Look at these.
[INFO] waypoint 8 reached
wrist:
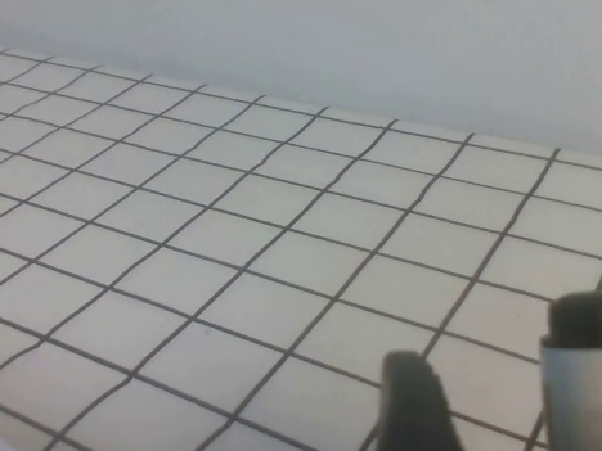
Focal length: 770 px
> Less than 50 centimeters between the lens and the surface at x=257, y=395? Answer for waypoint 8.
Yes
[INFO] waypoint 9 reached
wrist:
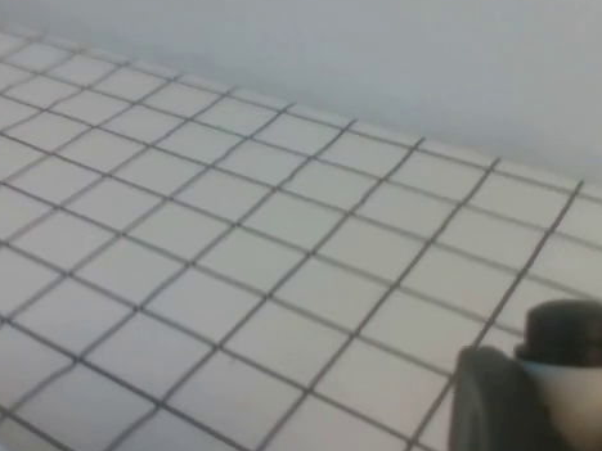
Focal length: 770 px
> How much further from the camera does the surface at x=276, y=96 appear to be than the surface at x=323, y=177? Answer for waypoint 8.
The difference in camera distance, the surface at x=276, y=96 minus the surface at x=323, y=177, is 9.2 centimeters.
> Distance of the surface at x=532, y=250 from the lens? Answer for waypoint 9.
The estimated depth of the surface at x=532, y=250 from the camera is 41.0 centimeters.
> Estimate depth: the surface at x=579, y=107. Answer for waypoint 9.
The surface at x=579, y=107 lies at roughly 43.7 centimeters from the camera.
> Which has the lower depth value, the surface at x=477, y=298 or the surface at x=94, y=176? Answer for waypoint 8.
Comparing how far the surface at x=477, y=298 and the surface at x=94, y=176 are from the camera, the nearer is the surface at x=477, y=298.
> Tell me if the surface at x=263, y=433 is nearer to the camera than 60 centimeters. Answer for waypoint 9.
Yes
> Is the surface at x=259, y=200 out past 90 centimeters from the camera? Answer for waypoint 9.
No
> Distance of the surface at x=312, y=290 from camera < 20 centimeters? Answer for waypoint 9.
No
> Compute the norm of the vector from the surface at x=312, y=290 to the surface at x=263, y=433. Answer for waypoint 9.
The real-world distance between the surface at x=312, y=290 and the surface at x=263, y=433 is approximately 9.0 centimeters.
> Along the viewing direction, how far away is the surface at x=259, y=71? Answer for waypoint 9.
Judging by eye, the surface at x=259, y=71 is 55.0 centimeters from the camera.
